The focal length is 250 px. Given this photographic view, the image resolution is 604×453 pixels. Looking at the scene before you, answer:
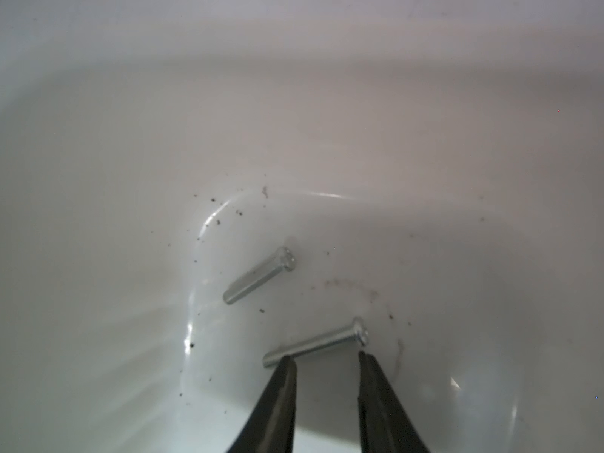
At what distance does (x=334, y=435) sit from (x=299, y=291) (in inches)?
2.19

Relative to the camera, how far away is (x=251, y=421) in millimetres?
67

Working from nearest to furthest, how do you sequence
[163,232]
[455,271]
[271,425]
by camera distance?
[271,425] → [455,271] → [163,232]

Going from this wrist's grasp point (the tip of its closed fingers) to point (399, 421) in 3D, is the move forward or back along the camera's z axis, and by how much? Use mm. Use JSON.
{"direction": "back", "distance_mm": 33}

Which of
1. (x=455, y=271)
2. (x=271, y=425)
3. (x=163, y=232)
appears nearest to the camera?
(x=271, y=425)

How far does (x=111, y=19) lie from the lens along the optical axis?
0.115m

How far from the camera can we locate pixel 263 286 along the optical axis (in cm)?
10.3

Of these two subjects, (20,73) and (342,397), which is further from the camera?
(20,73)

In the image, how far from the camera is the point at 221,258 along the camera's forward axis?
0.107 metres

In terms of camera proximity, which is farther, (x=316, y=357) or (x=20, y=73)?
(x=20, y=73)

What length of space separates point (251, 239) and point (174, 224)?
0.034m

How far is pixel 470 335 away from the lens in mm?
87

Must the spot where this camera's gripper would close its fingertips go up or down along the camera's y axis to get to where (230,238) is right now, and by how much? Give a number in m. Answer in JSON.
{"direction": "up", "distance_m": 0.046}

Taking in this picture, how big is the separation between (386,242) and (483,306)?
0.128ft

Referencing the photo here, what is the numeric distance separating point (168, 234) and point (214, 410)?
0.073m

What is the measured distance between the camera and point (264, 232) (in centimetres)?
10.2

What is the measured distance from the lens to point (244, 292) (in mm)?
105

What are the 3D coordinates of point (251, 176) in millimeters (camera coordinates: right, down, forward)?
(-20, -19, 103)

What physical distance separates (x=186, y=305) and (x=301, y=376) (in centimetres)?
5.6

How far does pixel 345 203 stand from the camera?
0.312 ft

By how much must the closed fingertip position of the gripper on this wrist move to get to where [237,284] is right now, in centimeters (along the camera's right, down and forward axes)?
(-3.3, -2.8, 1.1)

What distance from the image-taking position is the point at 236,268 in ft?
0.347

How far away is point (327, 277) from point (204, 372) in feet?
0.223

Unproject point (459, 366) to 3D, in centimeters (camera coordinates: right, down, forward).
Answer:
(5.7, 4.8, 8.9)

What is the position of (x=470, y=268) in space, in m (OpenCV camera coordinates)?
(0.060, 0.014, 0.086)

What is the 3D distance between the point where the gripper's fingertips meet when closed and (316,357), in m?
0.005

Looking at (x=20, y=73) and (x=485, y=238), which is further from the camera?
(x=20, y=73)
